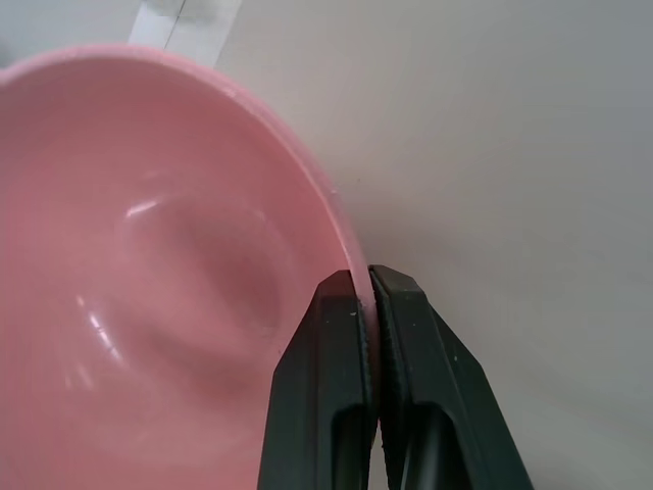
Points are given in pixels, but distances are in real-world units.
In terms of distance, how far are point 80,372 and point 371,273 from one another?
121 mm

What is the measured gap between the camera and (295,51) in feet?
0.568

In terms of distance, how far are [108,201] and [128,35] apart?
0.155m

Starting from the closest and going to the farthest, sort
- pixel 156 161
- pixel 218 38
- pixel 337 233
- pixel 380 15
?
pixel 337 233
pixel 156 161
pixel 380 15
pixel 218 38

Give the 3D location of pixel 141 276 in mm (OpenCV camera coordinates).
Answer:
(-65, 9, 142)

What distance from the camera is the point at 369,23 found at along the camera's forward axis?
0.155 m

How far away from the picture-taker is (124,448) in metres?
0.138

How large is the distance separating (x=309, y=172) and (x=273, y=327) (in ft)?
0.229

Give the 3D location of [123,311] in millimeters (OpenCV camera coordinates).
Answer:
(-73, 22, 144)

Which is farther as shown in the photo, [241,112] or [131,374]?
[131,374]

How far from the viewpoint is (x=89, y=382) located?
143 millimetres

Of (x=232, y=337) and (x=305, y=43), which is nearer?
(x=232, y=337)

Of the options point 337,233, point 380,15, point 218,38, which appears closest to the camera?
point 337,233

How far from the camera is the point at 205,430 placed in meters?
0.135

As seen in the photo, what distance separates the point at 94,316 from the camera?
0.146 meters

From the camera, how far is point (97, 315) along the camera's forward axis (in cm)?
14.5

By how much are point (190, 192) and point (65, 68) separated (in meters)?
0.049

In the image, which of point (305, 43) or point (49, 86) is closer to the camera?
point (49, 86)

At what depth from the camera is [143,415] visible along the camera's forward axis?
0.460 feet

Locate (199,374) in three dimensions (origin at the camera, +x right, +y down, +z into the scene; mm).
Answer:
(-44, 43, 139)

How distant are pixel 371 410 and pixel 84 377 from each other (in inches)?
4.90

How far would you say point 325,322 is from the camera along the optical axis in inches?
2.74
